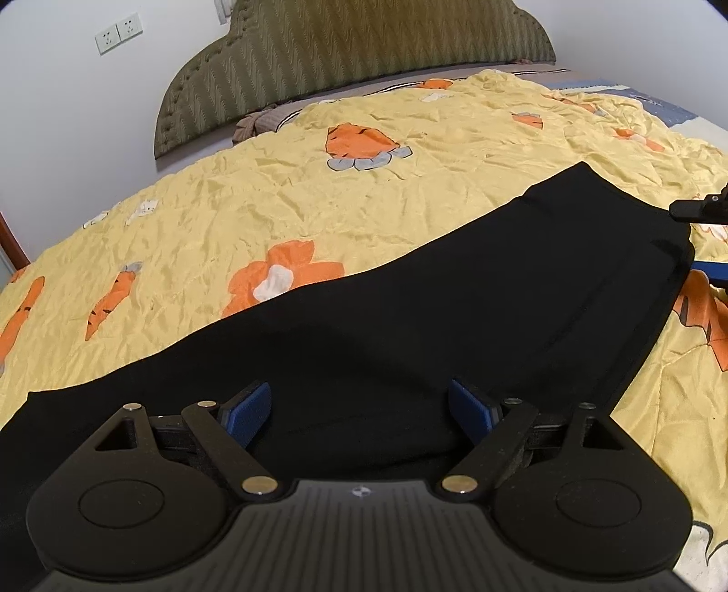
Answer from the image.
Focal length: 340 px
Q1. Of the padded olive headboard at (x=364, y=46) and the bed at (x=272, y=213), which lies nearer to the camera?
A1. bed

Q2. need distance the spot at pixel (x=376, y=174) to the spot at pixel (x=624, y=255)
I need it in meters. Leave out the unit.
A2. 0.241

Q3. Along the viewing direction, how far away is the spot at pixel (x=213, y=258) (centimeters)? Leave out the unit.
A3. 27.2

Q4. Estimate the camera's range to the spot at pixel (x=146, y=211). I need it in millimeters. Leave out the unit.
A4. 420

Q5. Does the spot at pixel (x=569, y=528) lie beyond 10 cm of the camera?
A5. no

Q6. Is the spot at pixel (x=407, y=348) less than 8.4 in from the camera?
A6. yes

